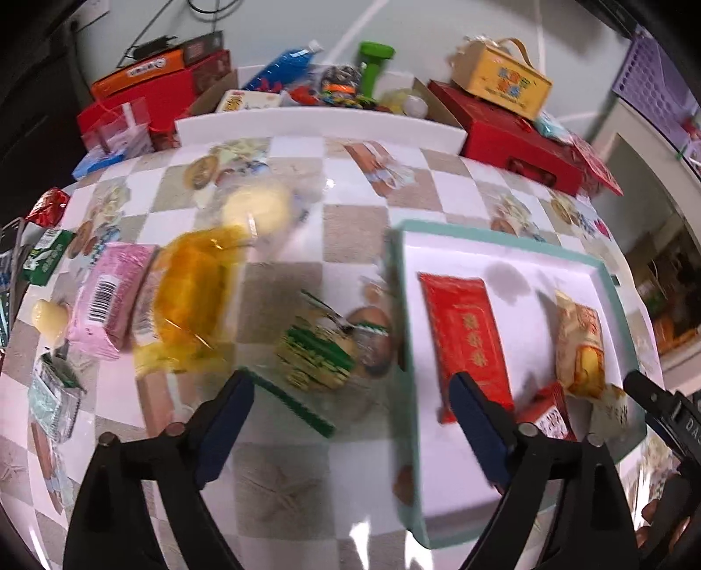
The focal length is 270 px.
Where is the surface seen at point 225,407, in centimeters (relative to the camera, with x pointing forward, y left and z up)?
(8.1, 4.3, -3.7)

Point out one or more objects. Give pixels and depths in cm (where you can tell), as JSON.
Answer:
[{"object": "yellow bag", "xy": [193, 285], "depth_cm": 14.4}, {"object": "green-striped snack", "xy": [316, 351], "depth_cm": 15.4}, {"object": "red milk-biscuit packet", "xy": [548, 417], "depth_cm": 13.8}, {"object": "flat red packet", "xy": [465, 333], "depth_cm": 18.0}, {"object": "green dumbbell", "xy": [373, 66]}, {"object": "pink packet", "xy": [110, 298]}]

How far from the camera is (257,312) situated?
0.182 m

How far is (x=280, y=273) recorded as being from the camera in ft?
0.655

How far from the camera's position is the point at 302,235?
8.61 inches

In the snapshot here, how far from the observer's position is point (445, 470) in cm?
14.3

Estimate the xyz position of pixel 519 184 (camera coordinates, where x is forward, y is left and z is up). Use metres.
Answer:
(0.308, -0.248, 0.171)

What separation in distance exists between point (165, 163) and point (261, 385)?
0.922ft

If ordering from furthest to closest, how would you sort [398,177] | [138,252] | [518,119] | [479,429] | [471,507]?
[518,119] > [398,177] > [138,252] > [471,507] > [479,429]

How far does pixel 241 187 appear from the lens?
0.591 feet

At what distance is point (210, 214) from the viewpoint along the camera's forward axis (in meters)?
0.217

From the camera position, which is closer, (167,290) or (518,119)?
(167,290)

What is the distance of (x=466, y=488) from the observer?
0.138 metres

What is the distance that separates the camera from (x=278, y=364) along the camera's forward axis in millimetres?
146

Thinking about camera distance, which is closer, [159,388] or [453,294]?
[159,388]

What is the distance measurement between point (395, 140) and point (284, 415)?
340mm

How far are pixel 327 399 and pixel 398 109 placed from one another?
0.445 meters

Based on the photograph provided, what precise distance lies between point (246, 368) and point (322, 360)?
54 millimetres
